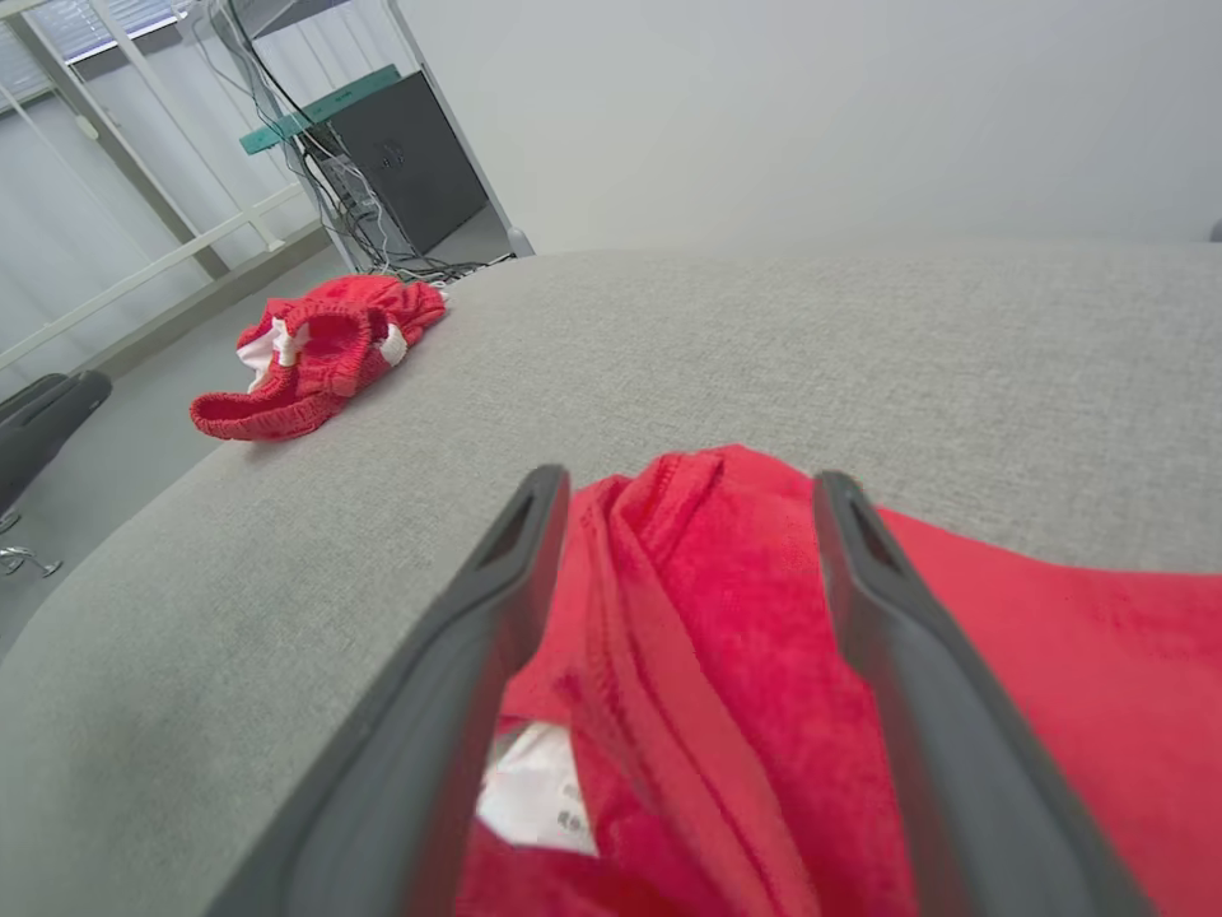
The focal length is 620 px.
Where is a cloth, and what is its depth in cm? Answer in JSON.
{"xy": [329, 339], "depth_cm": 38.6}
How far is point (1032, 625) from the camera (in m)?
0.14
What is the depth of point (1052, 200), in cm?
53.2
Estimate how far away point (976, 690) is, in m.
0.07
